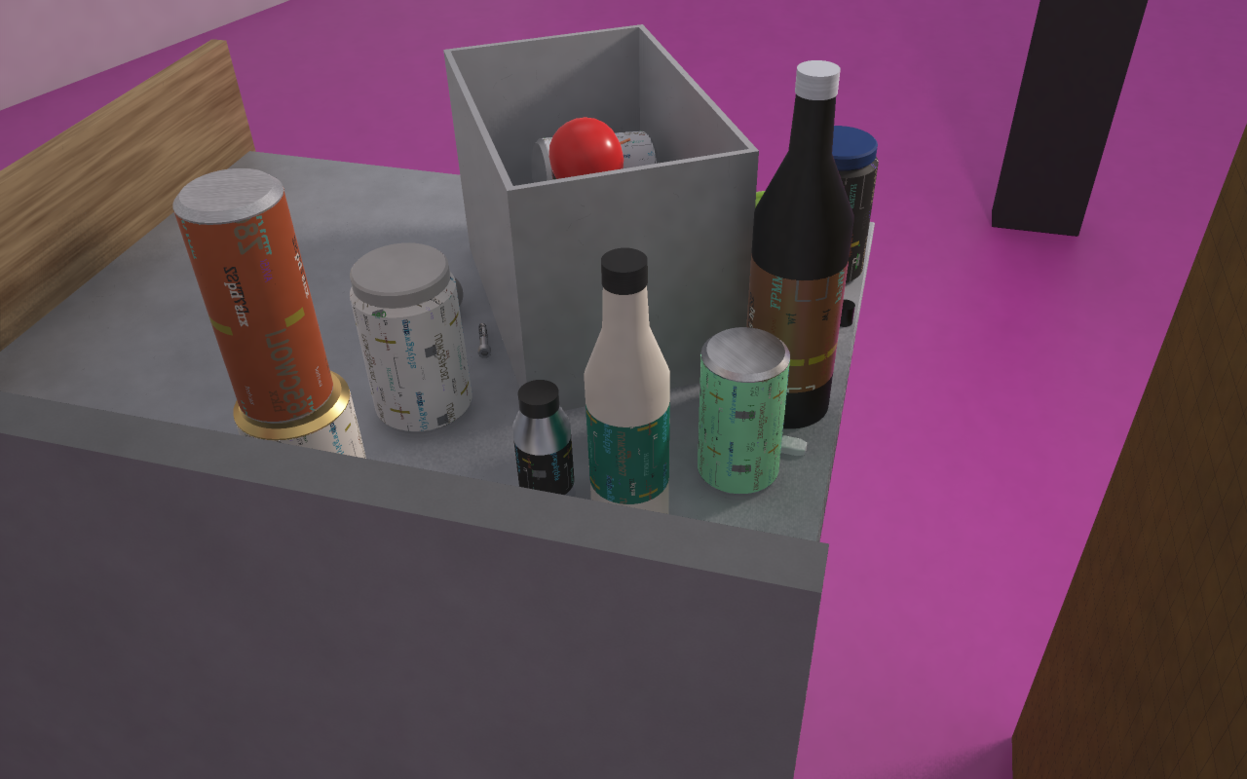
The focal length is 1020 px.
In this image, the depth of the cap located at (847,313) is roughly 979 millimetres.
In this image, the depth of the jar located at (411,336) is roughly 813 millimetres.
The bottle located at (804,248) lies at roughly 764 millimetres from the camera.
